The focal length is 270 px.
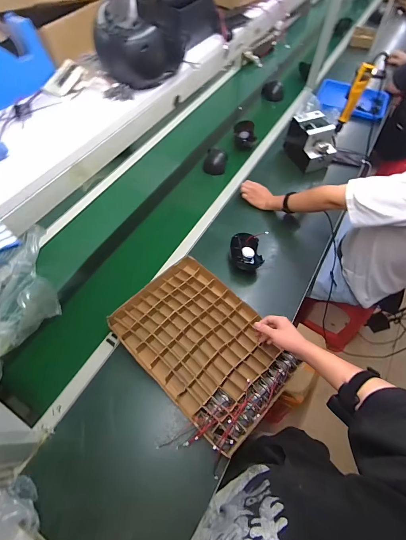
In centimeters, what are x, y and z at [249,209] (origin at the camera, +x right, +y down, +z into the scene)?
(18.2, -23.7, 106.7)

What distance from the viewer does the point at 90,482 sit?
0.64 metres

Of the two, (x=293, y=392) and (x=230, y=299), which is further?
(x=293, y=392)

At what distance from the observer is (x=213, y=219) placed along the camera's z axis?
1.01 meters

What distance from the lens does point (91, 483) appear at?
2.103 ft

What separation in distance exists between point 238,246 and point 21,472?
0.80m

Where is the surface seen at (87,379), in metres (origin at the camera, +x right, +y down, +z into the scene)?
(-0.309, 0.294, 0.727)

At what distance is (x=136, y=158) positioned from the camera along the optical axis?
120.4cm

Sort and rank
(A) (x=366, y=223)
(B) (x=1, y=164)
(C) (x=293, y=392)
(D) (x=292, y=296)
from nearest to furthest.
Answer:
1. (B) (x=1, y=164)
2. (A) (x=366, y=223)
3. (D) (x=292, y=296)
4. (C) (x=293, y=392)

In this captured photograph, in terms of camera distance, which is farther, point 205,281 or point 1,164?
point 205,281

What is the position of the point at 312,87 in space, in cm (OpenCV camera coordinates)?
(61.4, -102.2, 151.2)

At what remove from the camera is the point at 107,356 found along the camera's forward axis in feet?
2.47

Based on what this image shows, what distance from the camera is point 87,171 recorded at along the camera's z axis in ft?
1.47

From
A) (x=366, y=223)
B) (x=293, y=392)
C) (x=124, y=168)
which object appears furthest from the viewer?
(x=124, y=168)

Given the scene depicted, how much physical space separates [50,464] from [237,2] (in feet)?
3.87

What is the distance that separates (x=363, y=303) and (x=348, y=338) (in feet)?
1.43

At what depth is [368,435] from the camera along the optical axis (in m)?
0.38

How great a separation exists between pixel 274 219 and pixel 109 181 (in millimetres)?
689

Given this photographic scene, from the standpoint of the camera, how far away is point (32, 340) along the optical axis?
0.80 m

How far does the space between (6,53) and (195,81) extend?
0.35 m

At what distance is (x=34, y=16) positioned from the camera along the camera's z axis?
0.46 meters

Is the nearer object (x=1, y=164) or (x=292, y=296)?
(x=1, y=164)

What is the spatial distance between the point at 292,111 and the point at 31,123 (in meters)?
1.26
